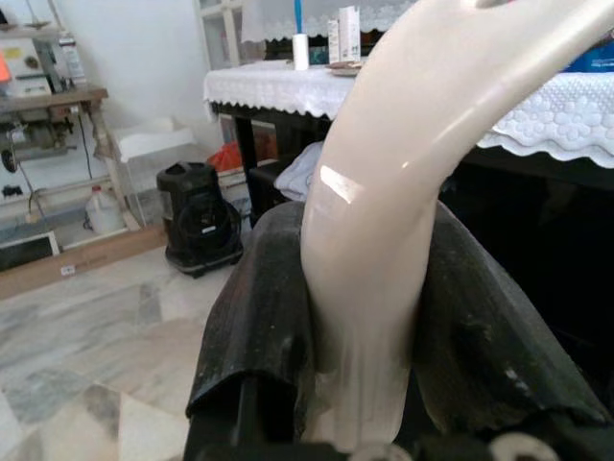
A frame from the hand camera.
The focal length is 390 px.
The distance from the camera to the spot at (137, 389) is 41.8 inches.
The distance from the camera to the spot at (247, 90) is 50.0 inches.
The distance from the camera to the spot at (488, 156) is 28.0 inches.
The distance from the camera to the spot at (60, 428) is 38.5 inches.
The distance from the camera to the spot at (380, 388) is 3.0 inches.
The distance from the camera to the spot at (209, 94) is 58.0 inches.
